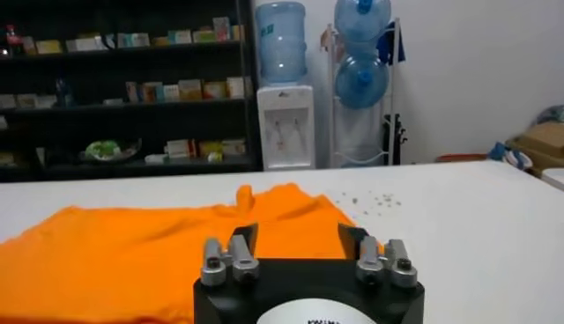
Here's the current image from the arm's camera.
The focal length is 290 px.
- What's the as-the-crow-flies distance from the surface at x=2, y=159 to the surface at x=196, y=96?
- Around 152.2 cm, point to point.
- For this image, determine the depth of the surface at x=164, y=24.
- 178.0 cm or so.
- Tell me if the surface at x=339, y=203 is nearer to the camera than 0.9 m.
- yep
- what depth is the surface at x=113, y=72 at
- 191.4 cm, roughly.
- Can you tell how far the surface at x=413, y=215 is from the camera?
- The camera is 43.6 cm from the surface at x=413, y=215.
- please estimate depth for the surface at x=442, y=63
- 174.4 cm.
